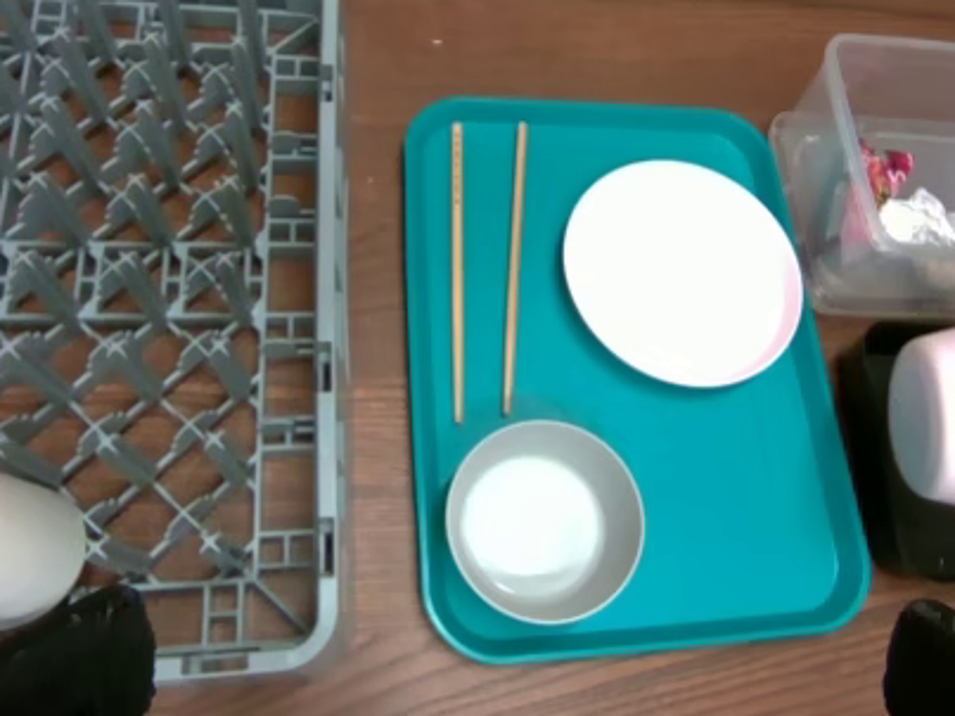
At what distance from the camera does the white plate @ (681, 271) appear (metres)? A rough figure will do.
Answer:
0.59m
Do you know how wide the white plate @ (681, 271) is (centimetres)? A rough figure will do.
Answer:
19cm
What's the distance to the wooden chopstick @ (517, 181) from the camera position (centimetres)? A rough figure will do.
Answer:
59cm
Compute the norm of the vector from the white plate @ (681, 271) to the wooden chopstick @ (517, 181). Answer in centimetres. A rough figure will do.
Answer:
14cm
